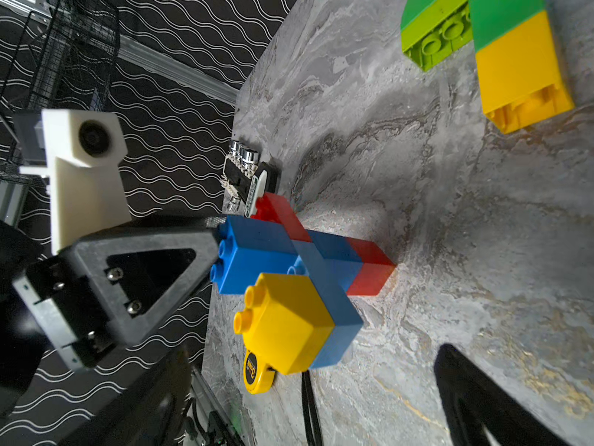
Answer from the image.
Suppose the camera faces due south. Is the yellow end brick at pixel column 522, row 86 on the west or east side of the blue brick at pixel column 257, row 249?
West.
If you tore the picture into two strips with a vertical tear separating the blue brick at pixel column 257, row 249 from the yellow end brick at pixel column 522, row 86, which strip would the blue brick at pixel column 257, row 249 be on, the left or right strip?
Left.
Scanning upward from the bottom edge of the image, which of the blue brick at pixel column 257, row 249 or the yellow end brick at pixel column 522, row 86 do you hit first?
The blue brick.
